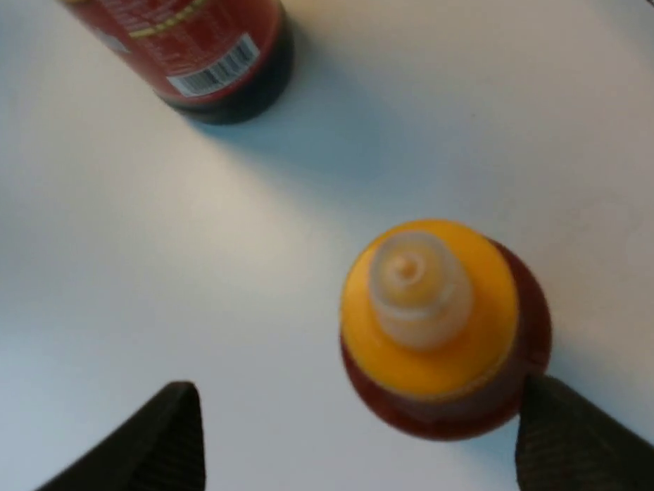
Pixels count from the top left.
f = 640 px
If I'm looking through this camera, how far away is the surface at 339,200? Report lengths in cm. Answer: 28.9 cm
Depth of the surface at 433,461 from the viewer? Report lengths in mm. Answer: 259 mm
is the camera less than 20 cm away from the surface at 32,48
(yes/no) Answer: No
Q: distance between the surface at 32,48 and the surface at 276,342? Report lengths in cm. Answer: 20.5 cm
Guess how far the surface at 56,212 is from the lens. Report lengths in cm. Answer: 31.4 cm
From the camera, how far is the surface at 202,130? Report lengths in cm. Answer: 30.9 cm
